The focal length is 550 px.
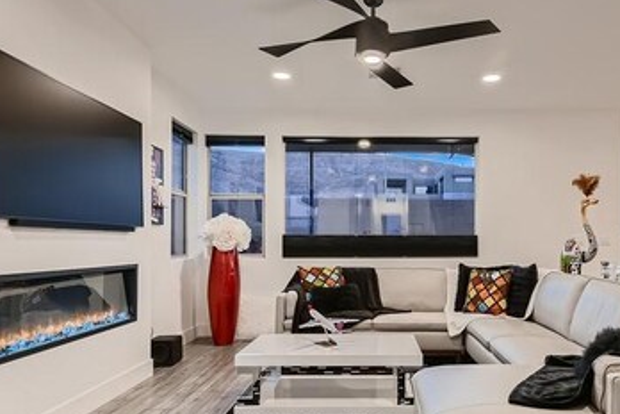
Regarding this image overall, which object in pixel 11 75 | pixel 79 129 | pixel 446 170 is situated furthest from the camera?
pixel 446 170

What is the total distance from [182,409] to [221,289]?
2.20 m

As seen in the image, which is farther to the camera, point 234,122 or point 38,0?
point 234,122

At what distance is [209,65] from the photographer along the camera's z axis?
16.6 ft

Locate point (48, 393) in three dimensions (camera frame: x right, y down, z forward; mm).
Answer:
(-1431, 1048, 3209)

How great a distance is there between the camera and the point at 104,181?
3792mm

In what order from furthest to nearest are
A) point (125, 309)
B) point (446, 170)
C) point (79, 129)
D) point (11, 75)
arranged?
1. point (446, 170)
2. point (125, 309)
3. point (79, 129)
4. point (11, 75)

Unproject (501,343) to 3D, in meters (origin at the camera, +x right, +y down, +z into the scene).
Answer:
(1.28, 0.91, 3.47)

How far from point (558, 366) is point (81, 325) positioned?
112 inches

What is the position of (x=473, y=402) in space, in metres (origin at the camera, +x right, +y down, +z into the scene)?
(0.63, 0.75, 2.00)

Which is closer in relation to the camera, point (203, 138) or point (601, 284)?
point (601, 284)

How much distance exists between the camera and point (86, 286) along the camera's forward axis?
3.71 m

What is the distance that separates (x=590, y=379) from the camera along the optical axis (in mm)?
1926

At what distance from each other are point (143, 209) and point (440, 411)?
3080mm

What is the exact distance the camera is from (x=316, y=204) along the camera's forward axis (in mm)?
6512

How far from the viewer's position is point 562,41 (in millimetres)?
4101

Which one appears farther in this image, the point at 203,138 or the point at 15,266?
the point at 203,138

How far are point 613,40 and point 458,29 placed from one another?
5.79 ft

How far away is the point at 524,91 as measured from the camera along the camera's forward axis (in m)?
5.45

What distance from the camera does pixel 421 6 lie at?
3.58m

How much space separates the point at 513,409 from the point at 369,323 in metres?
2.82

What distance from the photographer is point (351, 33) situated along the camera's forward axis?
3.35 m

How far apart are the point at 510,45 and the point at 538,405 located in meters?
3.14
